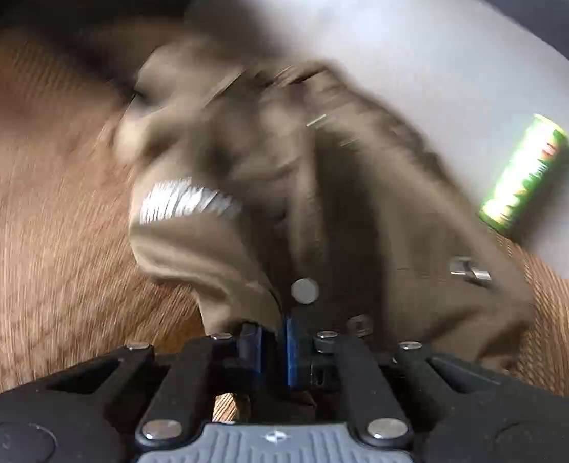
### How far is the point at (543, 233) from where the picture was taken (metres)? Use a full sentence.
In this image, the depth of the point at (543, 233) is roughly 0.531 m.

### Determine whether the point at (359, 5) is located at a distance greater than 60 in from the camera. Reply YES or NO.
NO

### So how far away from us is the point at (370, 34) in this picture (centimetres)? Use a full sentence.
In this image, the depth of the point at (370, 34) is roughly 58.1 cm.

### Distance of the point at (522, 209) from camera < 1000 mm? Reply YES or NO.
YES

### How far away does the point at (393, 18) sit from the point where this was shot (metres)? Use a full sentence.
The z-distance from the camera to the point at (393, 18) is 0.554 m.

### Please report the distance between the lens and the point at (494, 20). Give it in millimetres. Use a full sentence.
The estimated depth of the point at (494, 20) from the camera is 473 mm.

